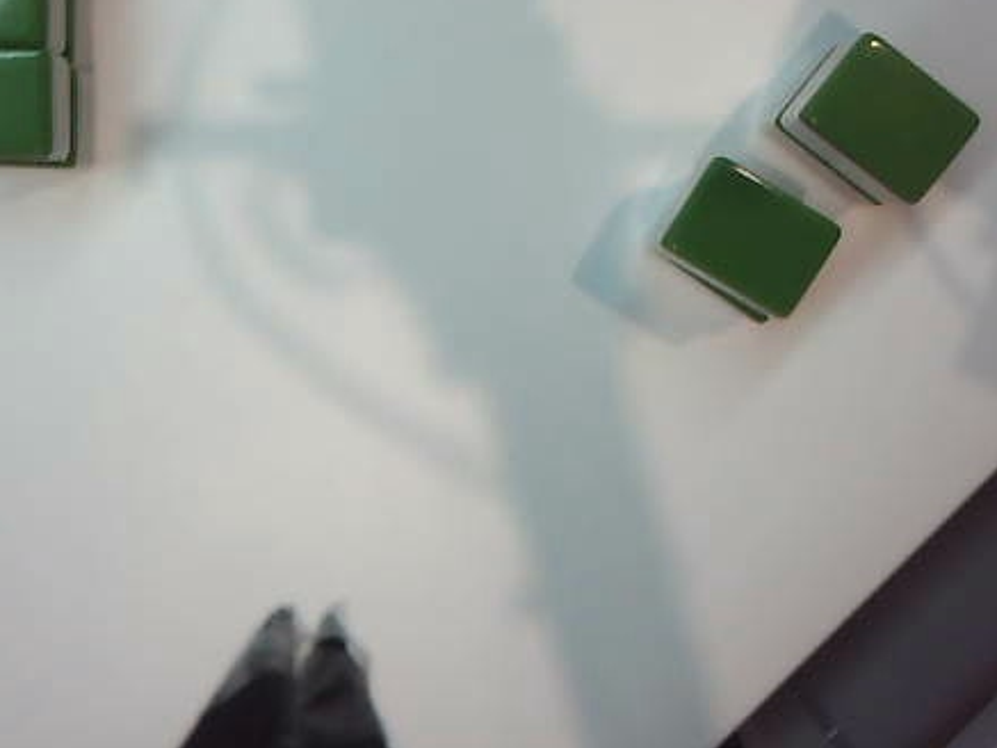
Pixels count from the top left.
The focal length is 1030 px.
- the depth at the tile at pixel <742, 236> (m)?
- 0.307 m
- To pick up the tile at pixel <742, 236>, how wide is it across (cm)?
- 4.3 cm
